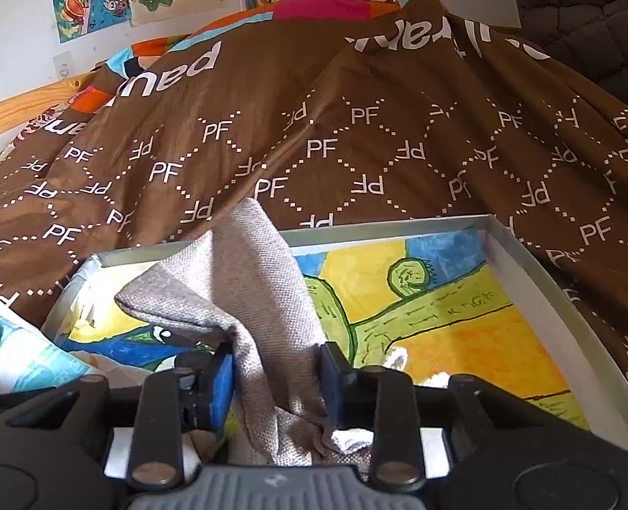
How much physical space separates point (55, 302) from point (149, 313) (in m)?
0.227

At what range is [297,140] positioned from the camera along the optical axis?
0.435 meters

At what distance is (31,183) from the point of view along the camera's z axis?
1.221 feet

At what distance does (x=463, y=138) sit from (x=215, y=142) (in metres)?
0.274

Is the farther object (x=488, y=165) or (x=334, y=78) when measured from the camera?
(x=334, y=78)

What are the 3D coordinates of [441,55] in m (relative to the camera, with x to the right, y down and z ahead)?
(0.169, -0.255, 0.474)

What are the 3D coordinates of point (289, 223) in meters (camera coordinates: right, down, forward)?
(-0.023, -0.029, 0.387)

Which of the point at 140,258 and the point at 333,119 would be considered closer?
the point at 140,258

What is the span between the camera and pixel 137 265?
13.24 inches

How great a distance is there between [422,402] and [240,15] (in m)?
0.690

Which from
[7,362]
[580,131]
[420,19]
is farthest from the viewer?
[420,19]

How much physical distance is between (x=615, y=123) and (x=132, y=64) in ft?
2.907

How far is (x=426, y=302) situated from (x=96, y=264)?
27.2 centimetres

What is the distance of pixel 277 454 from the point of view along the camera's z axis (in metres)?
0.130

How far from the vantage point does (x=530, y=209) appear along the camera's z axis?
364mm

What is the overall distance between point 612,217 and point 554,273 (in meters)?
0.102

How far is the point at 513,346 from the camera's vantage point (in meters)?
0.252

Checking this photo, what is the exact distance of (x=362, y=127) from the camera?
453 mm

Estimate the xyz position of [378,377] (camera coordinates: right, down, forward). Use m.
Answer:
(0.015, 0.028, 0.091)

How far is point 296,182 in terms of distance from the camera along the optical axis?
416 millimetres

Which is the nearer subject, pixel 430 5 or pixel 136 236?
pixel 136 236

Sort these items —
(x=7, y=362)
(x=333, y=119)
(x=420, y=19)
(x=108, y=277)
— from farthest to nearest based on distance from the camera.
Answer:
(x=420, y=19) > (x=333, y=119) > (x=108, y=277) > (x=7, y=362)

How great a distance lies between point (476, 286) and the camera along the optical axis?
0.310 m
